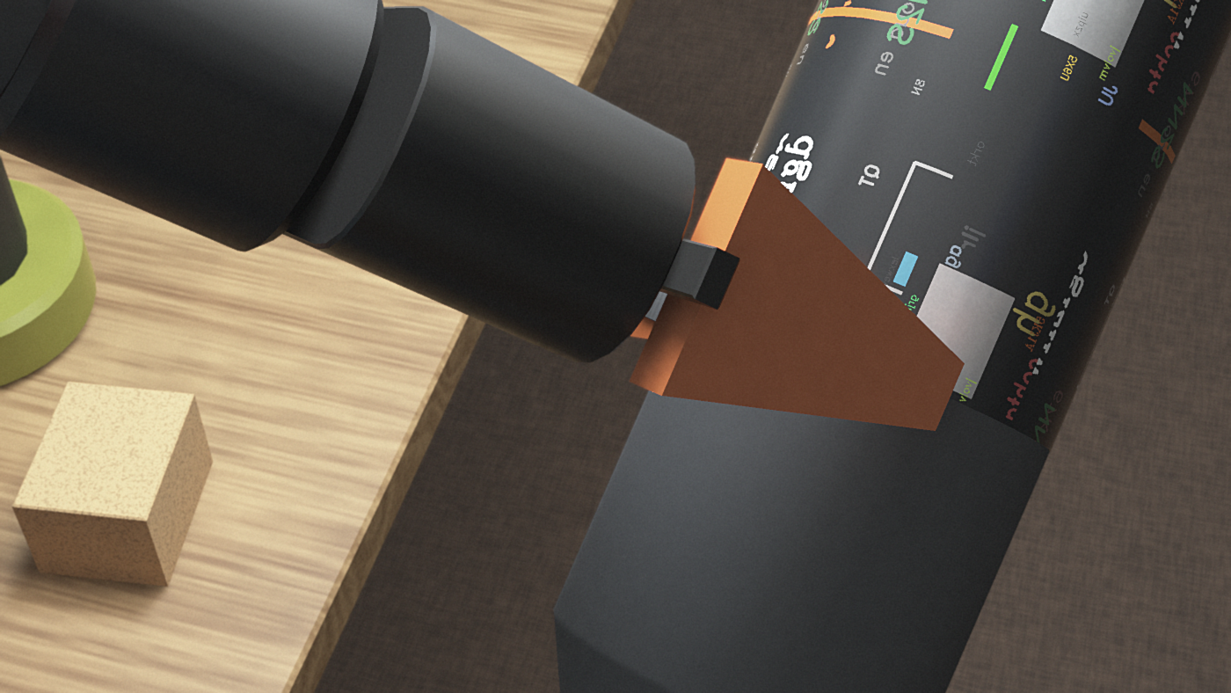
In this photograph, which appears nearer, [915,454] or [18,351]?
[915,454]

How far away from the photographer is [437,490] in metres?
1.727

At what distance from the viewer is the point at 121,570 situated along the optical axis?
0.695 meters

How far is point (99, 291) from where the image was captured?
80.7cm

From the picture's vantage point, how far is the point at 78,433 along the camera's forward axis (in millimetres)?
695

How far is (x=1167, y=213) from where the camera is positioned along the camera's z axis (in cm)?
198.1

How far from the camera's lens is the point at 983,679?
5.197 feet

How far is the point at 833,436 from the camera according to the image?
0.364m

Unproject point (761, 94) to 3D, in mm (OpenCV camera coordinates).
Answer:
(172, -299, 2119)

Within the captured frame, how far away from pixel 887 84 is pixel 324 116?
0.123m

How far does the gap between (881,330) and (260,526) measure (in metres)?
0.431

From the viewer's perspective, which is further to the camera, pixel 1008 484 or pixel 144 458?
pixel 144 458

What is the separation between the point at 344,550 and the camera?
0.711 m

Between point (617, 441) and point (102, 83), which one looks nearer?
point (102, 83)

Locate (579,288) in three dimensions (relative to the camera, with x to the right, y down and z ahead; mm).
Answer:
(-6, -10, 316)

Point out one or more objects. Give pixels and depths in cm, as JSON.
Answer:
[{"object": "box", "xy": [114, 484], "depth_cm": 67.8}]

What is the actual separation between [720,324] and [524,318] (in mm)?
35

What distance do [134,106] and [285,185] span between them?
29 millimetres
